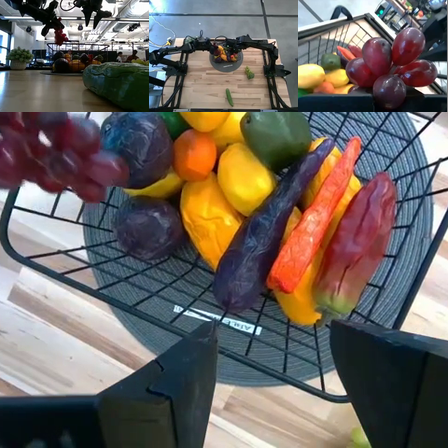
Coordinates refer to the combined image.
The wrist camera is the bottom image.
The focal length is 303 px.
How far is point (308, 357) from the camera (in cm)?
32.9
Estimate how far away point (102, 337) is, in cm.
34.5
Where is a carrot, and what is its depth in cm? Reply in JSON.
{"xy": [313, 219], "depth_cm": 24.5}
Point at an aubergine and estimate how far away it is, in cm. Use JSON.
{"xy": [261, 230], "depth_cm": 23.9}
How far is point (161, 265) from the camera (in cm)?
33.5
